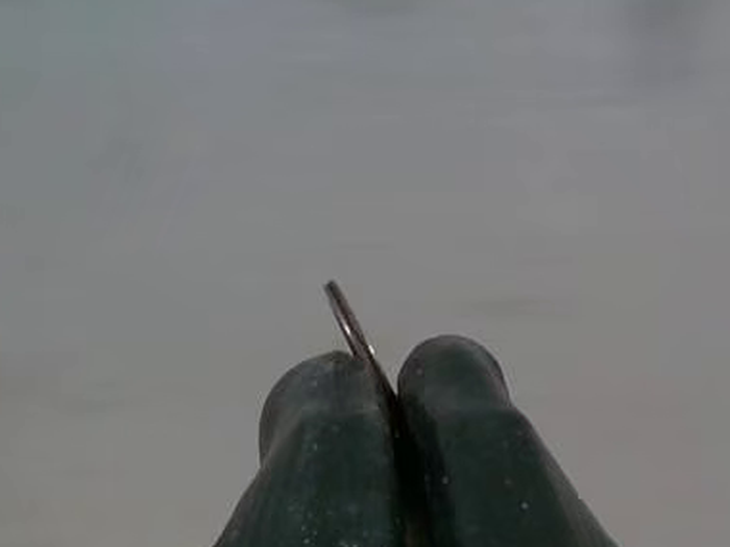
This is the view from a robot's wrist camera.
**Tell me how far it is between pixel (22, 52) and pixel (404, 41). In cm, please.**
Around 16 centimeters.

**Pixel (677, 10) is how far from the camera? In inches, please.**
11 inches, roughly.

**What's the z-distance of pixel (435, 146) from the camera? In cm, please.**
Around 32 centimeters.

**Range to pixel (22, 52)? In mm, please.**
Looks like 322 millimeters.

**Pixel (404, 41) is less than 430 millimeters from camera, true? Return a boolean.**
True

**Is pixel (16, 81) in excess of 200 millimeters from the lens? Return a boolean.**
True

